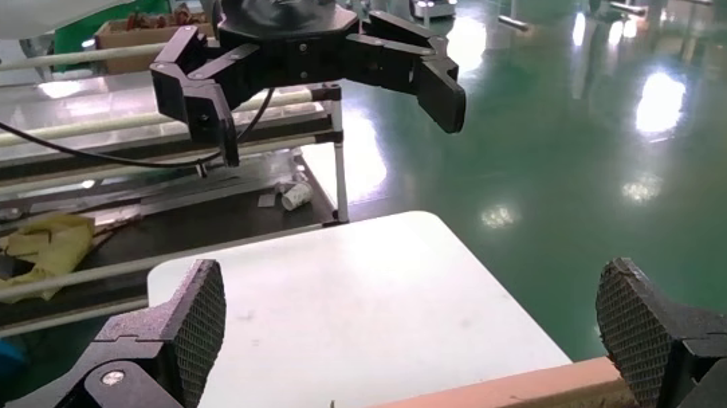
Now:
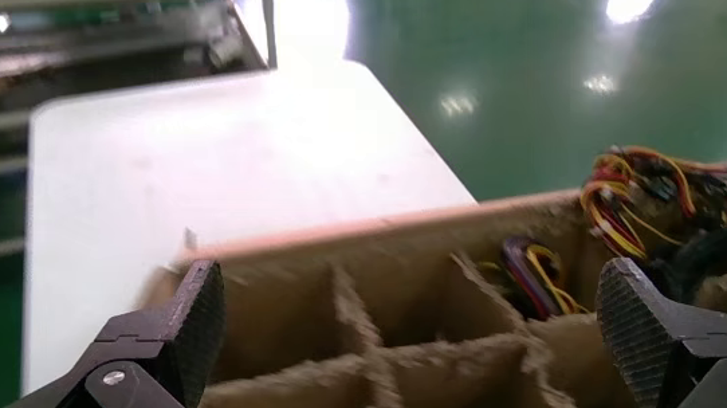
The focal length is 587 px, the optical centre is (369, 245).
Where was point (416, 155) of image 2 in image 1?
[498, 303]
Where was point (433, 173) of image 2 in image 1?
[512, 318]
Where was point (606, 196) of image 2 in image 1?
hidden
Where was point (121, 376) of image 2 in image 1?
on the gripper
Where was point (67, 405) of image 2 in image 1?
on the gripper
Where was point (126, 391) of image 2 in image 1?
on the gripper
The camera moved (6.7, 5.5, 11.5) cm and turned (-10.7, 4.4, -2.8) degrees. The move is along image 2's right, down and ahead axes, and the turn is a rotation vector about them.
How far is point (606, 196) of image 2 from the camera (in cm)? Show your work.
In image 1: hidden, so can't triangulate
Estimated depth ≈ 39.1 cm
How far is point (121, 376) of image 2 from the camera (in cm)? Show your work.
In image 1: it moves with the camera, so can't triangulate
Estimated depth ≈ 9.8 cm
